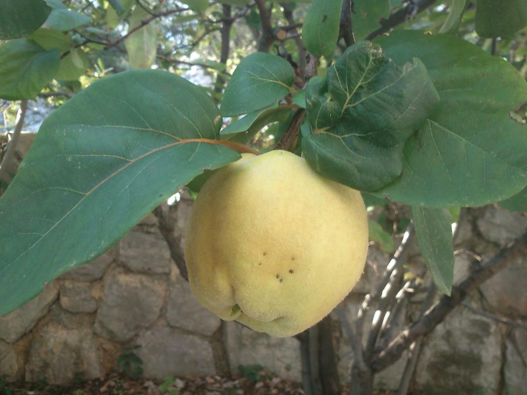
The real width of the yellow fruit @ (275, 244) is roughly 83mm.
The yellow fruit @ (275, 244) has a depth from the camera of 297mm.
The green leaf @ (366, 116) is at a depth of 304mm.
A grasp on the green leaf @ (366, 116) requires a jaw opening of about 59mm.
